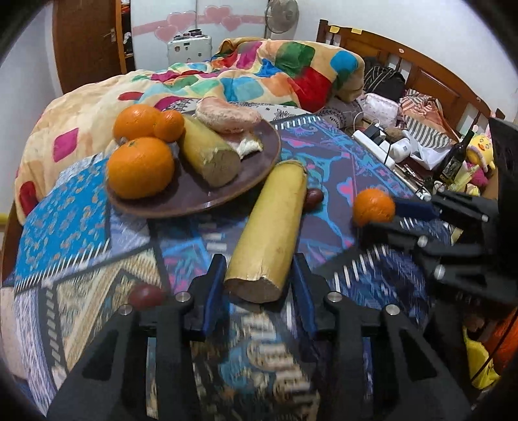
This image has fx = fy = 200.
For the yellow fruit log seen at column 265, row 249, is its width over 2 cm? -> yes
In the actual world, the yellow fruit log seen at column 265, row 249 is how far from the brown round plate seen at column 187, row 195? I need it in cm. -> about 9.3 cm
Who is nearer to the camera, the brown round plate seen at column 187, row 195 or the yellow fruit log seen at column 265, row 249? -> the yellow fruit log
